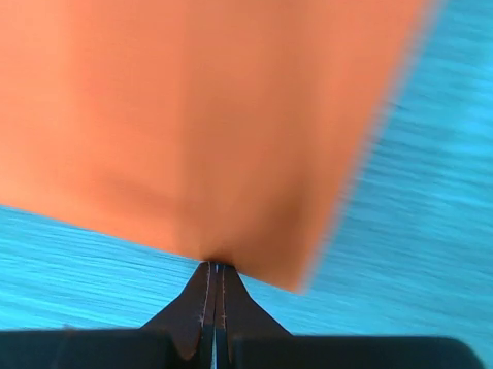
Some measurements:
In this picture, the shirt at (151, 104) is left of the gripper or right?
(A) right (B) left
(B)
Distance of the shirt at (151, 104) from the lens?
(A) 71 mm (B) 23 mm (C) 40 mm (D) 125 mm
(D)
